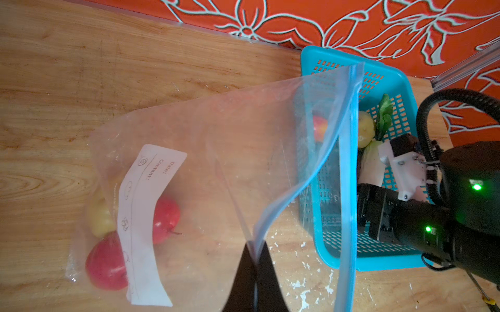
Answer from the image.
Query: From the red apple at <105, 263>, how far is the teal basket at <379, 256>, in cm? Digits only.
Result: 36.1
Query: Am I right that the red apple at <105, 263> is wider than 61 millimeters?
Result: no
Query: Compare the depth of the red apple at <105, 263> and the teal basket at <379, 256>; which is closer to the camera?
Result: red apple
